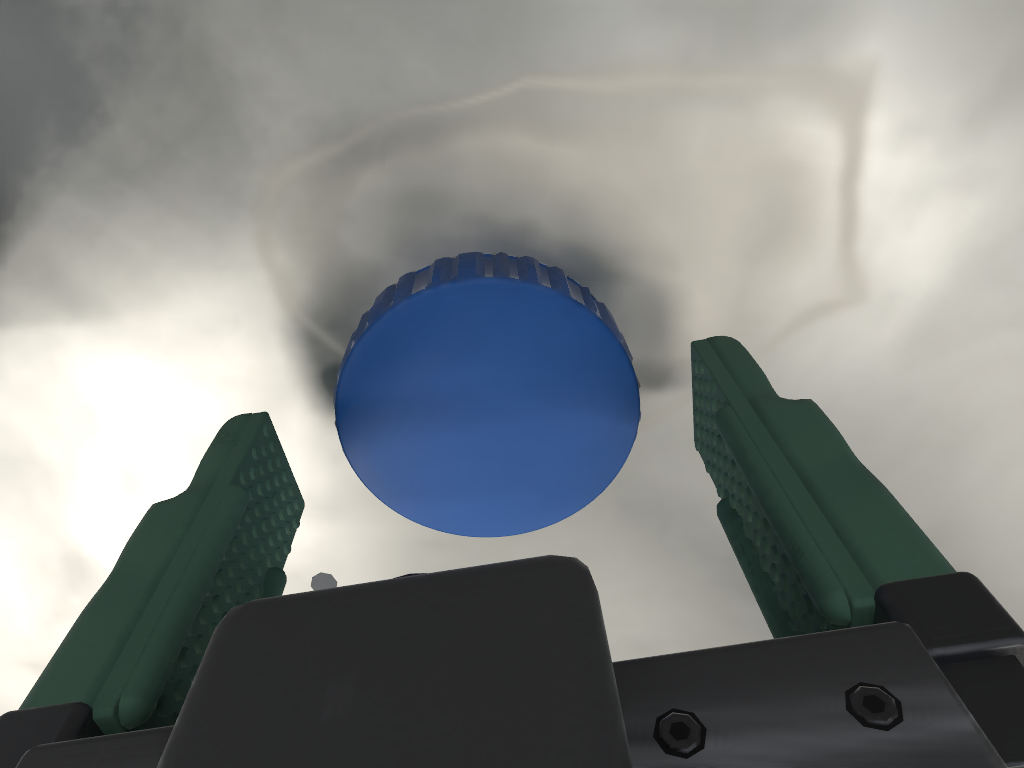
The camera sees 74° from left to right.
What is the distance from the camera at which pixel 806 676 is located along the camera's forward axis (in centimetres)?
6.6

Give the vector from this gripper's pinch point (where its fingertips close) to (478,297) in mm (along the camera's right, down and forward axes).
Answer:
(-1, -28, -15)

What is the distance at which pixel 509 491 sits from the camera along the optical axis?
16.8cm

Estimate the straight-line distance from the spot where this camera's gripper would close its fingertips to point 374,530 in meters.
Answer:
0.06

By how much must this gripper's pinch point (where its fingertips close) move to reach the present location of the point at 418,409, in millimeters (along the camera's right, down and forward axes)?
(-16, -4, -2)

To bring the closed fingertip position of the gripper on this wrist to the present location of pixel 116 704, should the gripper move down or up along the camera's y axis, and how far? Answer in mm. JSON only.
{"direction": "down", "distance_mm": 32}

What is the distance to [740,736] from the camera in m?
0.06

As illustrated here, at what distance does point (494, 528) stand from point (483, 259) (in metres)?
0.07

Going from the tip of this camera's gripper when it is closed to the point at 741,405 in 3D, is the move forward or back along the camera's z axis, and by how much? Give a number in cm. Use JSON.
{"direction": "back", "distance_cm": 3.4}

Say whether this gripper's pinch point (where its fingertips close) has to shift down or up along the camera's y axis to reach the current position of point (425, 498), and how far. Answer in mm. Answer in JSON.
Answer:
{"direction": "down", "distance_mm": 18}

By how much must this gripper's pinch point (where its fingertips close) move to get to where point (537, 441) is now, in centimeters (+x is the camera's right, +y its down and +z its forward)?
(1.2, 0.4, 0.3)

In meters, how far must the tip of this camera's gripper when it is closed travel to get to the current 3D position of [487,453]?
0.008

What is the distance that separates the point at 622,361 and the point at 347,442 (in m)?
0.07

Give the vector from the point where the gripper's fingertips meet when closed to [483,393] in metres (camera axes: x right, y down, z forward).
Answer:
(-0.001, -0.008, -0.004)

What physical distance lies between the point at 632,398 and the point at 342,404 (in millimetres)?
66

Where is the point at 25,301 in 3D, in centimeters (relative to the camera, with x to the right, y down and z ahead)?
(-11.2, -1.9, 15.7)

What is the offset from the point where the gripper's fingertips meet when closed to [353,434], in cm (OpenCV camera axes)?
(-3.1, 0.2, 0.0)

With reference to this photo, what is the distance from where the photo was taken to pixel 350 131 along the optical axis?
14.1cm

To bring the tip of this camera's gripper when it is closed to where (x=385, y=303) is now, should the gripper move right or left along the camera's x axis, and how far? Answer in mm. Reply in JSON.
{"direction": "left", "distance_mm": 22}

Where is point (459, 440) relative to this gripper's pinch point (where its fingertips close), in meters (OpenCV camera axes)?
(-0.007, 0.003, 0.002)
